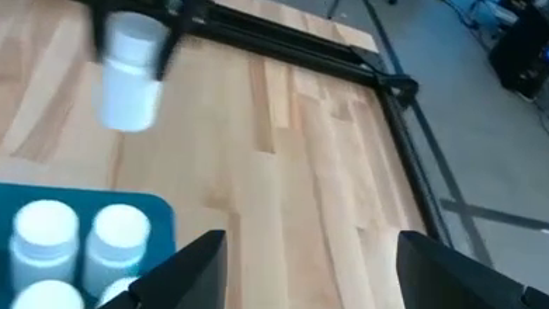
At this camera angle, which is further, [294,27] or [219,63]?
[294,27]

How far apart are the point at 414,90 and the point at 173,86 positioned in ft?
1.270

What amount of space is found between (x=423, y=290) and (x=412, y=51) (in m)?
3.289

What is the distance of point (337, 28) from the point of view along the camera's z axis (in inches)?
32.41

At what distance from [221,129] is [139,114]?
0.222 metres

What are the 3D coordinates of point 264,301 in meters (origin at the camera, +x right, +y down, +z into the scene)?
(-0.008, 0.126, 0.389)

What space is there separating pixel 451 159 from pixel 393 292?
2.076 metres

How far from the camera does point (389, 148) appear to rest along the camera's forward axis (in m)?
0.626

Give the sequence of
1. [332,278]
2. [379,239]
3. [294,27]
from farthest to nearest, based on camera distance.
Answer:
[294,27] → [379,239] → [332,278]

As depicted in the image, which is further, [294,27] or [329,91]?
[294,27]

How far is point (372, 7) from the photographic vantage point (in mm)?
3472

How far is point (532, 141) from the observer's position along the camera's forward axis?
2.877 m

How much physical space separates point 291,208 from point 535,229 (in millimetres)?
2154

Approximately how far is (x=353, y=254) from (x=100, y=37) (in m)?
0.315

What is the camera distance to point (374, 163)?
59.0cm

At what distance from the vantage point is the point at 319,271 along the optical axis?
1.420 ft

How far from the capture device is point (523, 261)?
1985 millimetres

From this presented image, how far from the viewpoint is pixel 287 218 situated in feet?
1.532

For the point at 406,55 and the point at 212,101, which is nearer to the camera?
the point at 212,101

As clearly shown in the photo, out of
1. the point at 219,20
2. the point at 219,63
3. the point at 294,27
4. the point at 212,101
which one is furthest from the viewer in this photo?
the point at 294,27

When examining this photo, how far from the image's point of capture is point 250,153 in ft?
1.695

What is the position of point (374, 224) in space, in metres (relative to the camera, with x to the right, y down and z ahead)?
(0.112, 0.078, 0.510)

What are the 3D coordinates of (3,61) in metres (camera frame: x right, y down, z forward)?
(-0.279, -0.096, 0.477)
